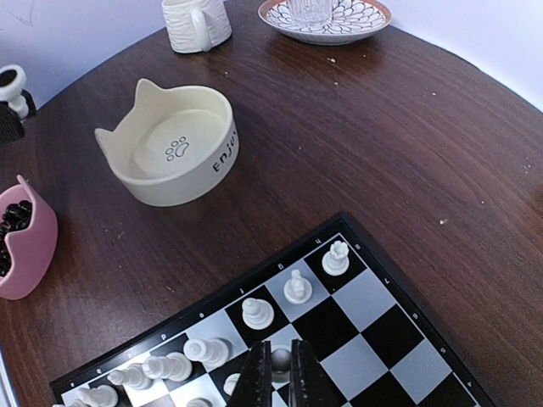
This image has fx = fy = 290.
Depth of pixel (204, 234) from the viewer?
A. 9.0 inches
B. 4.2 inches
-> A
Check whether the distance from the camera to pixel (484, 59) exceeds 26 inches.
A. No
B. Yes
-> A
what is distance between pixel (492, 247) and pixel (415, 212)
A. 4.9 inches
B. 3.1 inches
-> B
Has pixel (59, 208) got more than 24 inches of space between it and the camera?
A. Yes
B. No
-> B
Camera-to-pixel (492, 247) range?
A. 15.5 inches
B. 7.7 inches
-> B
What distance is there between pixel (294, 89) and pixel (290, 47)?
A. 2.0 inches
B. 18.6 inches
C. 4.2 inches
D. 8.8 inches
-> C
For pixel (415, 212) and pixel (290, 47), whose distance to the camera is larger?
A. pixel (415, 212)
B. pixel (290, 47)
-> B
